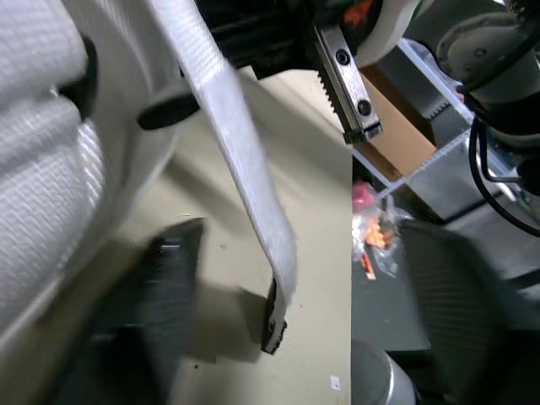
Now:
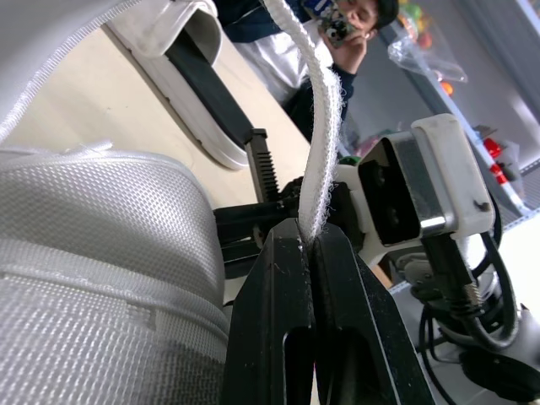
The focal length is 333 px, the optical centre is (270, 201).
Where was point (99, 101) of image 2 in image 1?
out of view
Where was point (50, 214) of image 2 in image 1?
out of view
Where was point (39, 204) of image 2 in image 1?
out of view
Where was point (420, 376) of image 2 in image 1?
on the gripper
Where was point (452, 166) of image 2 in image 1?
out of view
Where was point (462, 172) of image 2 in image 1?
out of view
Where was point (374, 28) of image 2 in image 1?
out of view
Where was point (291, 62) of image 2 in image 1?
out of view
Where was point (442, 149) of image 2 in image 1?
out of view
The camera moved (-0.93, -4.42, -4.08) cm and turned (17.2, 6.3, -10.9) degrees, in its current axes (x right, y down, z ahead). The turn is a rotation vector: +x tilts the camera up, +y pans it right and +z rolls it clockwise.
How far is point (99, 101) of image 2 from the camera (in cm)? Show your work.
In image 1: out of view, so can't triangulate
Estimated depth ≈ 22.9 cm
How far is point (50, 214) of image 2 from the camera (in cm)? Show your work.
In image 1: out of view, so can't triangulate
Estimated depth ≈ 8.6 cm
